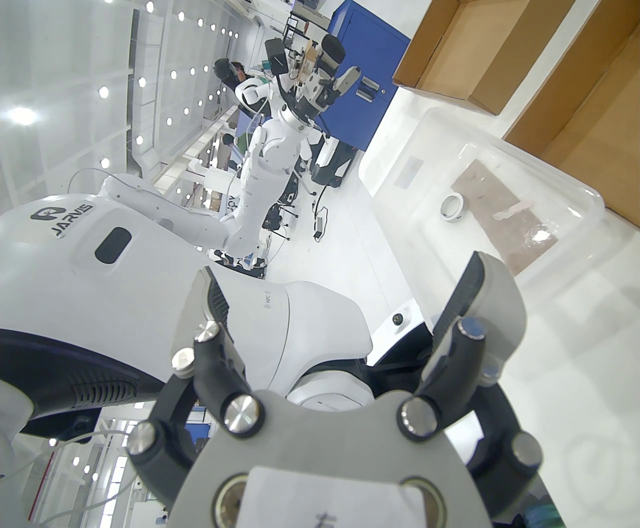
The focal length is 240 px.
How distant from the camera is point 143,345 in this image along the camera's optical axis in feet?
0.892

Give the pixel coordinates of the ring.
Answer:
(452, 206)

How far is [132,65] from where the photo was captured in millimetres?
3832

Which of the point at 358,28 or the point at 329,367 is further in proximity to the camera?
the point at 358,28

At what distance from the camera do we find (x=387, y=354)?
0.927 meters

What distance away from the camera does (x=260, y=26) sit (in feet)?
17.749

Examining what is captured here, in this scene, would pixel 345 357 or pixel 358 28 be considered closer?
pixel 345 357

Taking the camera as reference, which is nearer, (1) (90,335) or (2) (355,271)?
(1) (90,335)

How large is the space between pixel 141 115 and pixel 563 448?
6378 mm

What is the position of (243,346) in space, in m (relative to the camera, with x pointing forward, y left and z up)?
(0.363, 0.129, -0.145)

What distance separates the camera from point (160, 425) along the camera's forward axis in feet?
0.209

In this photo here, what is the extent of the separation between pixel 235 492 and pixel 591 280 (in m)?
0.336

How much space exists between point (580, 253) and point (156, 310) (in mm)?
488

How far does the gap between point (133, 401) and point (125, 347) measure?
0.102 m

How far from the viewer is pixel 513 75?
33.0 centimetres

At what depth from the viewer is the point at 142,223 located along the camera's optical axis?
1.151ft

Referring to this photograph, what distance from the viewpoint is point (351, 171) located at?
2620 millimetres

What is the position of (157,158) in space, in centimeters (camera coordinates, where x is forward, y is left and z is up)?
(518.2, 387.7, 215.0)
